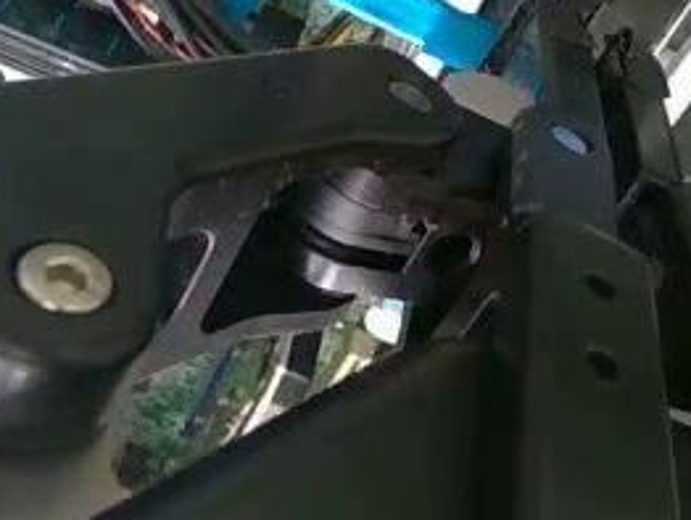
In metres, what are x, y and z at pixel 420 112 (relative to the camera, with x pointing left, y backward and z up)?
(-0.008, -0.115, 0.016)

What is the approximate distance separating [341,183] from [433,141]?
11 millimetres

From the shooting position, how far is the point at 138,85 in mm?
95

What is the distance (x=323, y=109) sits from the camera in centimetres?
10.5

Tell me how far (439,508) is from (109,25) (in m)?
0.272

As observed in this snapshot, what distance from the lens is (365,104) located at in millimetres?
110

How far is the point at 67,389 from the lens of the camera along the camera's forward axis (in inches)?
2.84

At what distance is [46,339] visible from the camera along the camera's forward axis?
7.1 cm

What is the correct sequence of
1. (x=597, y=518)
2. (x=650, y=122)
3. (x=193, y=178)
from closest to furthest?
1. (x=597, y=518)
2. (x=193, y=178)
3. (x=650, y=122)

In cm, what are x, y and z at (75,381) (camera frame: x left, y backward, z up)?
(1.7, -7.2, -0.8)

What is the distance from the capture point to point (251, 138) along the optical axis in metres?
0.096

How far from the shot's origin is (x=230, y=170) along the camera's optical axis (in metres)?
0.092

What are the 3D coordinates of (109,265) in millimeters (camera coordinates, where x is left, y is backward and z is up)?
(16, -78, 0)

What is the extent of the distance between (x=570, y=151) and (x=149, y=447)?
0.375m

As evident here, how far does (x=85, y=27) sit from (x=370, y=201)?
0.228 metres

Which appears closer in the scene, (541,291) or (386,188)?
(541,291)

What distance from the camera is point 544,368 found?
0.079 m

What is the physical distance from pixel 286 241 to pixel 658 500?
0.184ft

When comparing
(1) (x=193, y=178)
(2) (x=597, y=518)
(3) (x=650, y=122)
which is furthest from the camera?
(3) (x=650, y=122)

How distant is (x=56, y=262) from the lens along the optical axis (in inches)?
3.00

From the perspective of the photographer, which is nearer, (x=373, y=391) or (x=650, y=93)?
(x=373, y=391)

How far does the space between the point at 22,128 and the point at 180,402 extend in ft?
1.205

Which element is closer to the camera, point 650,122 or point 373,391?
point 373,391
